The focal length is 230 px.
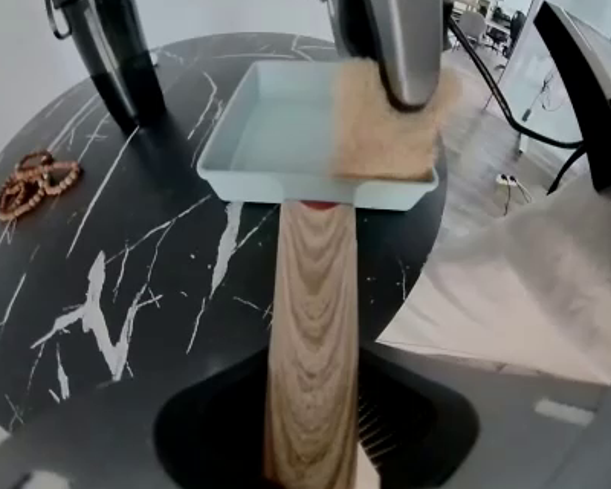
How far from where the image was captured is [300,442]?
0.071 metres

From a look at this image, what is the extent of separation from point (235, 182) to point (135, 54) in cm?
21.6

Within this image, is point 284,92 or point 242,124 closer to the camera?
point 242,124

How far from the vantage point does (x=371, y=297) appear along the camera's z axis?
13.8 cm

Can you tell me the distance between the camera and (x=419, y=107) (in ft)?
0.322

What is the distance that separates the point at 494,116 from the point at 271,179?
2.735 metres

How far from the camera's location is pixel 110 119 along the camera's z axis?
24.4 centimetres

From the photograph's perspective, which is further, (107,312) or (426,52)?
(107,312)

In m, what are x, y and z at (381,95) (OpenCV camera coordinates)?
(0.037, -0.072, 0.095)

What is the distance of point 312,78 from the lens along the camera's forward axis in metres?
0.228

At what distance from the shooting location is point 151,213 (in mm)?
166

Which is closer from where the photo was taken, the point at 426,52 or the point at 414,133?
the point at 426,52

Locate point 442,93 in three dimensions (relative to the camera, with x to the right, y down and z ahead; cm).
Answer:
(7.5, -8.2, 10.0)

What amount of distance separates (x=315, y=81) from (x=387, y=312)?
25.3 centimetres

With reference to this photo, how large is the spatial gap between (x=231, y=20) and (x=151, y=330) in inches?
39.21

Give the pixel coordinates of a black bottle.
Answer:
(109,28)

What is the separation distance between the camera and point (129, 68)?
172 millimetres

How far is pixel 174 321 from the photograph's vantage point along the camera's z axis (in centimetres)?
12.8

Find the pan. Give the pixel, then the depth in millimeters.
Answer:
(280, 135), 209 millimeters
